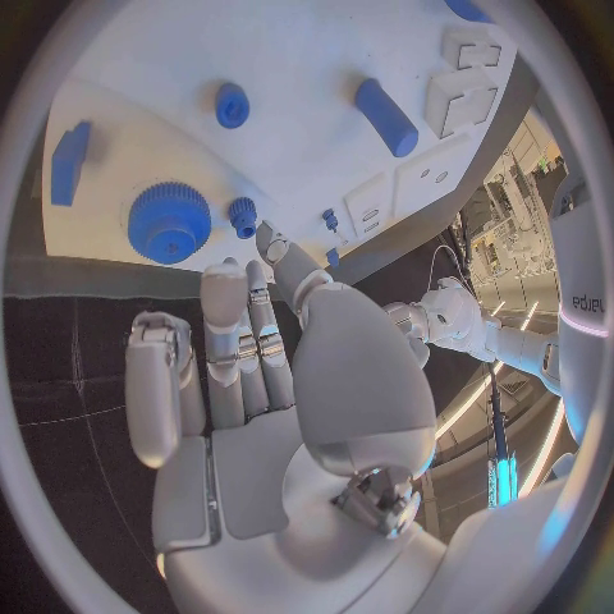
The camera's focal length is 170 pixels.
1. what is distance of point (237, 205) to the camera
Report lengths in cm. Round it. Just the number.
11
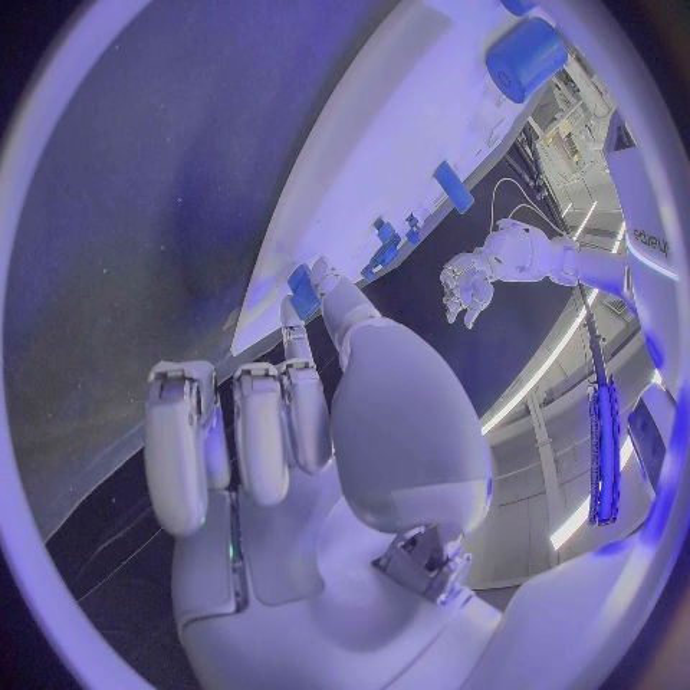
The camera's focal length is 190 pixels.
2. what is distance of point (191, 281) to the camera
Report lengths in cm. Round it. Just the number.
7
